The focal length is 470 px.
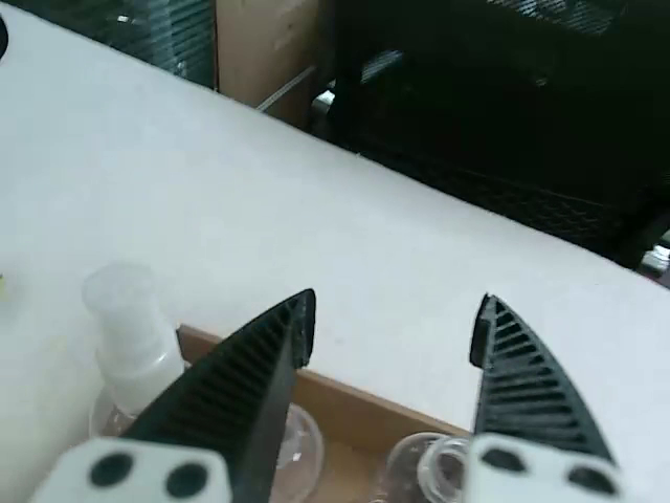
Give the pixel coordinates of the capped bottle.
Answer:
(126, 330)

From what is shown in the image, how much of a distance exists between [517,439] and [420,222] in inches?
12.47

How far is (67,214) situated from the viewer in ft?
1.09

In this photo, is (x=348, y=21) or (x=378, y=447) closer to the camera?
(x=378, y=447)

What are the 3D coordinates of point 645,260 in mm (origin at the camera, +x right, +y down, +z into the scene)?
(347, 10, 555)

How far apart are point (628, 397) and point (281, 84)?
1198 mm

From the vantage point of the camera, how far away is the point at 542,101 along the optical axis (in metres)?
0.48

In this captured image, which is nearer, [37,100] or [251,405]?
[251,405]

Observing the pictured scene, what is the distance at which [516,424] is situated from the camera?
0.277ft

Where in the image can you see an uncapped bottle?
(440, 461)

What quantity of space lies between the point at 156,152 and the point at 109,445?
1.165 ft

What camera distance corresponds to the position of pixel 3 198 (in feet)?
1.09

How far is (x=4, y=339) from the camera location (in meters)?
0.27

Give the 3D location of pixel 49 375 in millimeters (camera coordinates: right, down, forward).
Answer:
(-163, 67, 257)

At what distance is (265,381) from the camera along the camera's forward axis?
0.10m

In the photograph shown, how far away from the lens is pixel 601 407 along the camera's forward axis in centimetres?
30.1

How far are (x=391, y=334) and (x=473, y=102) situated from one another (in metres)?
0.32

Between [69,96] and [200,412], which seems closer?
[200,412]

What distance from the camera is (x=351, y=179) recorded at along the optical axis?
1.353 ft
